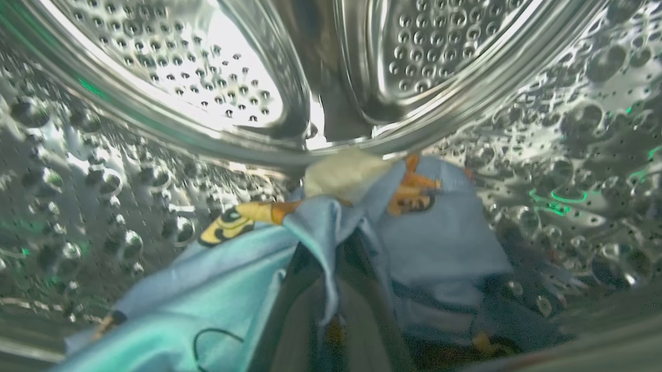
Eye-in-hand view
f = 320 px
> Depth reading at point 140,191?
28.3 centimetres.
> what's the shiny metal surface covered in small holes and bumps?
A washing machine drum
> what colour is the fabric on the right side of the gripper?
It's light blue.
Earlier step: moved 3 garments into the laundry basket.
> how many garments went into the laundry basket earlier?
3 garments were moved into the basket.
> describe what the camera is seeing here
A dark gripper is reaching into a shiny perforated metal drum, with blue and turquoise fabric with orange and yellow printed patterns around it.
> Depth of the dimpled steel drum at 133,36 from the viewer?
29.5 centimetres.
